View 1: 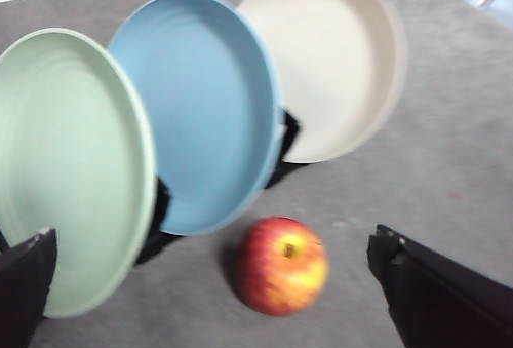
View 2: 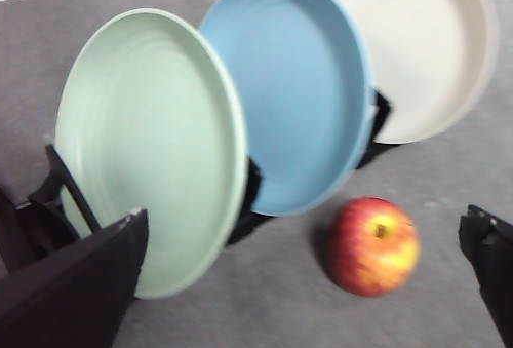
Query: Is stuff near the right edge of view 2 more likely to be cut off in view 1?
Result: No.
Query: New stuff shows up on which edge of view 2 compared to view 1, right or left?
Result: Left.
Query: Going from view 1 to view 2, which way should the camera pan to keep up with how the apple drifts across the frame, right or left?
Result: Right.
